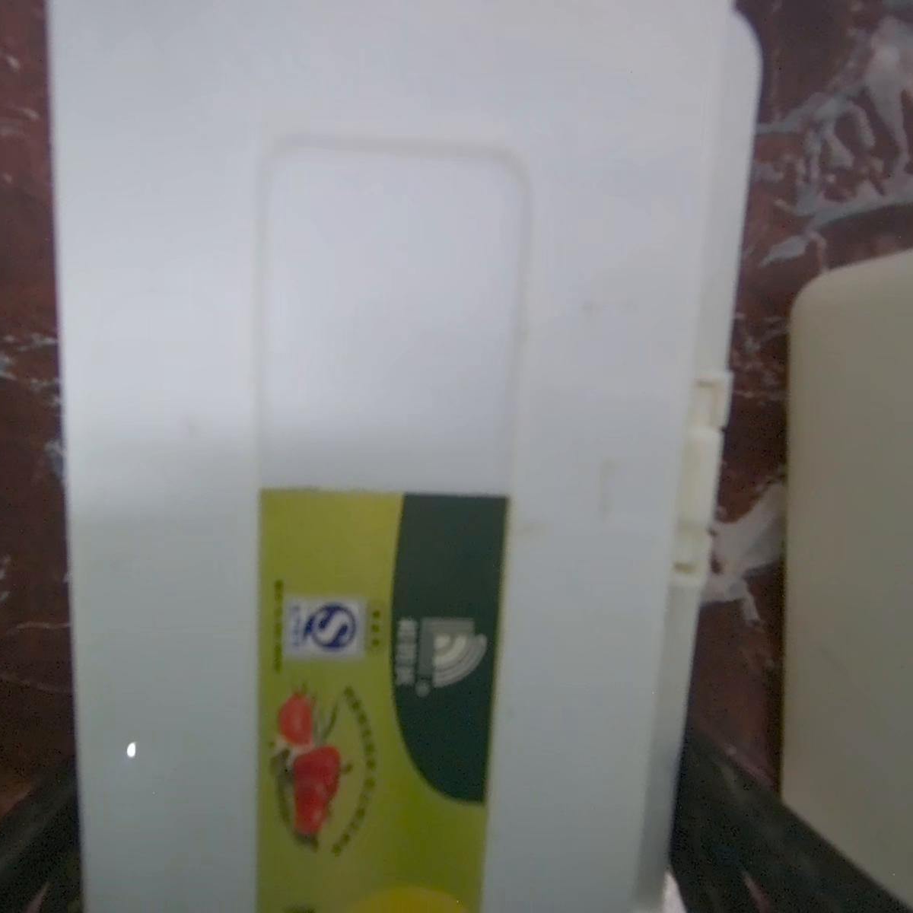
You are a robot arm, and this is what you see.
<question>Wrist camera view: which way, up or down, to aim the gripper at the label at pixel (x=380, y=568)?</question>
<answer>Up.</answer>
